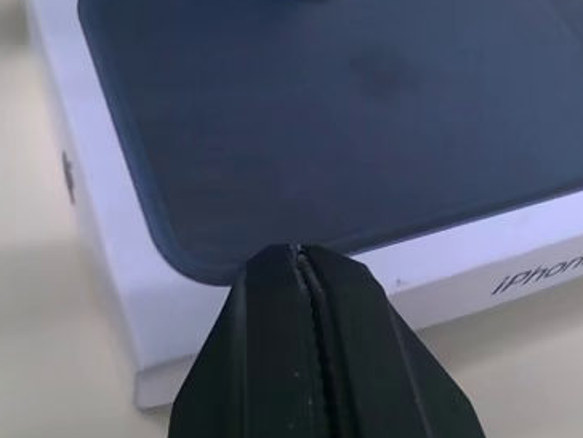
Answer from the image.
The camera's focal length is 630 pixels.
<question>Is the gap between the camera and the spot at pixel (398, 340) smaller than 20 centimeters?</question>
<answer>Yes</answer>
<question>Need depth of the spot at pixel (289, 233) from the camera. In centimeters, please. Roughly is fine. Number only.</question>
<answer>10</answer>
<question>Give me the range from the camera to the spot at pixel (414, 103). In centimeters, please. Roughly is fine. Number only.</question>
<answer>13</answer>
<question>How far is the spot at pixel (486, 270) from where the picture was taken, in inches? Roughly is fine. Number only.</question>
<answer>4</answer>
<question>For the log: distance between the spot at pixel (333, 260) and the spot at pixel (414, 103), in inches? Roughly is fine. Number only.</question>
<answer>2</answer>
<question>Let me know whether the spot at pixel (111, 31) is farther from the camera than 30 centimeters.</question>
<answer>No</answer>
